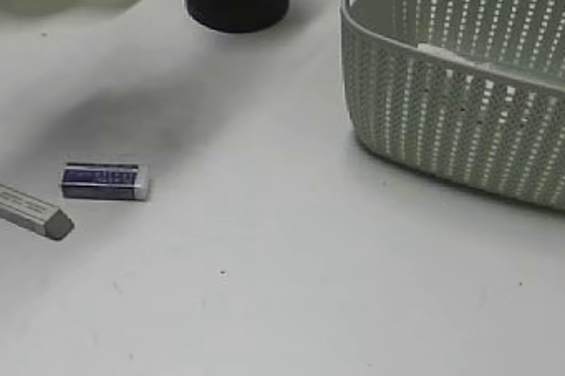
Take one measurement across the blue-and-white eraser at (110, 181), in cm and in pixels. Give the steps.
True size: about 5.0 cm
Endpoints: (62, 180), (149, 183)
Size in pixels = sqrt((149 - 62)^2 + (183 - 180)^2) = 87 px
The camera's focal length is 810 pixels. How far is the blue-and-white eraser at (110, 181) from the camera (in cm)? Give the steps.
Depth = focal length * true size / size in pixels = 810 * 5.0 / 87 = 46.6 cm
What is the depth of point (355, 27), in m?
0.443
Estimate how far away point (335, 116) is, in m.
0.536
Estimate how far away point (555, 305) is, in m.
0.441
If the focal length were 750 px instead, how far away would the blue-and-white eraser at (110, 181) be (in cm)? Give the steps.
Depth = focal length * true size / size in pixels = 750 * 5.0 / 87 = 43.1 cm
